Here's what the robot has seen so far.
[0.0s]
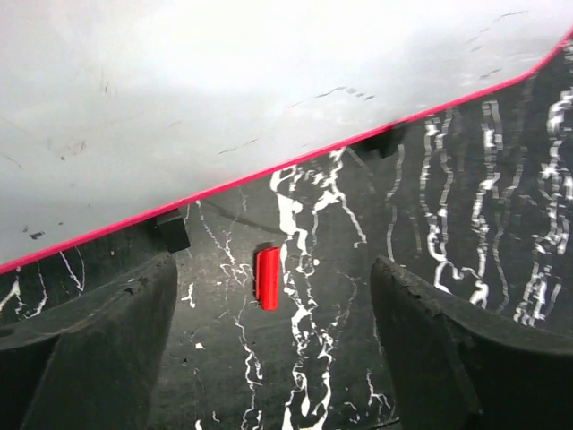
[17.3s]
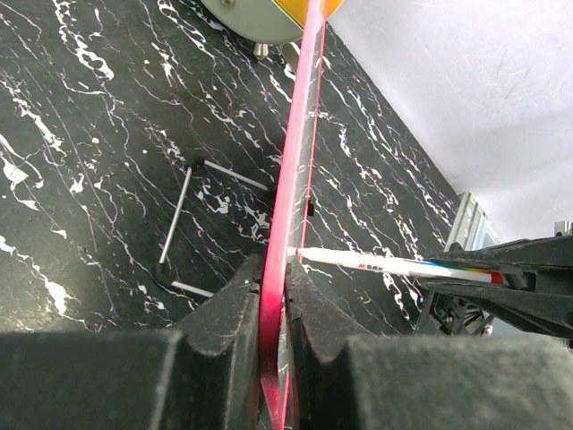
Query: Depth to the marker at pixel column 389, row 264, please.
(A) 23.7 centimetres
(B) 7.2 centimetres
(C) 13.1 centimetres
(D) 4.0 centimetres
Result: A
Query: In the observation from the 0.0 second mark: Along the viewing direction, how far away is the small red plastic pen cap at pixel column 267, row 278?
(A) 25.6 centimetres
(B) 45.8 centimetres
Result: A
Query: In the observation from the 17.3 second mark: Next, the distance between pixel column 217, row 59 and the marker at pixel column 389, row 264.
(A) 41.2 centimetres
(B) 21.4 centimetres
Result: A
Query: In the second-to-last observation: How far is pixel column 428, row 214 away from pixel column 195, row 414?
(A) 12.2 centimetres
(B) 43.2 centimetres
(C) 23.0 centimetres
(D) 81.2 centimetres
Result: C
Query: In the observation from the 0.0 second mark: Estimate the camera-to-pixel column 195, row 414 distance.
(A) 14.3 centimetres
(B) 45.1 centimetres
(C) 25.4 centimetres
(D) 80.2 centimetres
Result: C
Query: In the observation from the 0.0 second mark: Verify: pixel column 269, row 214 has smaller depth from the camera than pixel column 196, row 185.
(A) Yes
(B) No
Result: B
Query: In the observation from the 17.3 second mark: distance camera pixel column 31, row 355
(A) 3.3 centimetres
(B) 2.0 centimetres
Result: A
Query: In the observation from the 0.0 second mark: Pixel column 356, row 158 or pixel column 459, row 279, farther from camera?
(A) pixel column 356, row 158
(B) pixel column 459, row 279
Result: B
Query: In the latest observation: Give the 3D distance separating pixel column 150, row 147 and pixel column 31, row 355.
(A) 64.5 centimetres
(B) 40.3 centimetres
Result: B
